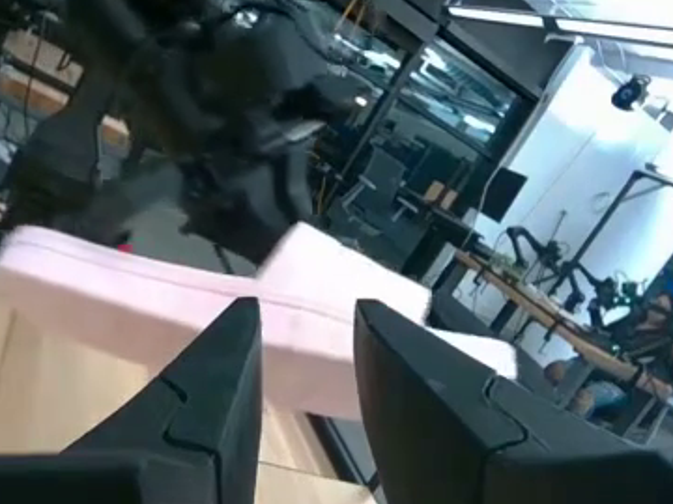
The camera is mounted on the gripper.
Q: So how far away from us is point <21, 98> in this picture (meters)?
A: about 1.446 m
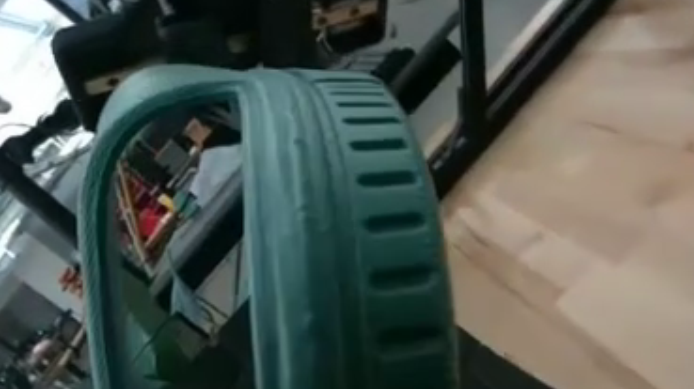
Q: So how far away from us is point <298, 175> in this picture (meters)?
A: about 0.067 m
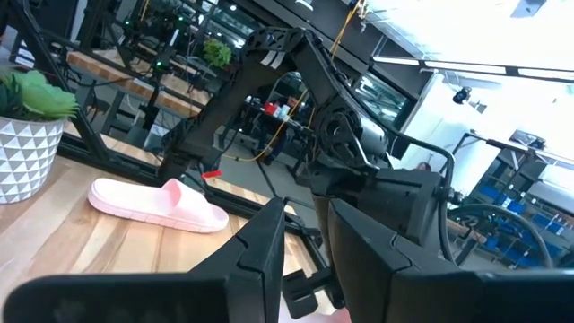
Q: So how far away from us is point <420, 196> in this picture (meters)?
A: about 0.250 m
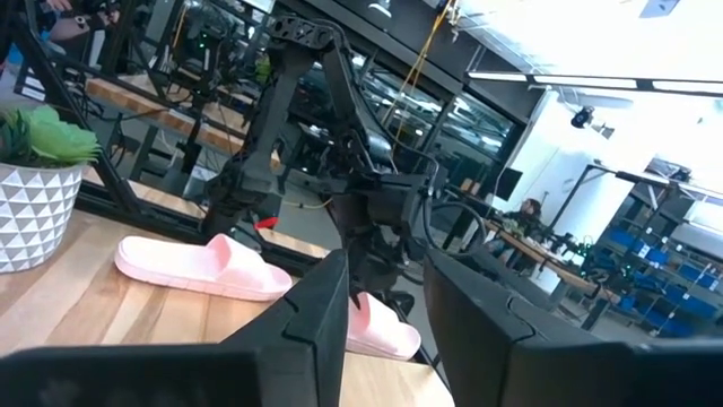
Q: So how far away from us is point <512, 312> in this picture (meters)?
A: about 0.069 m
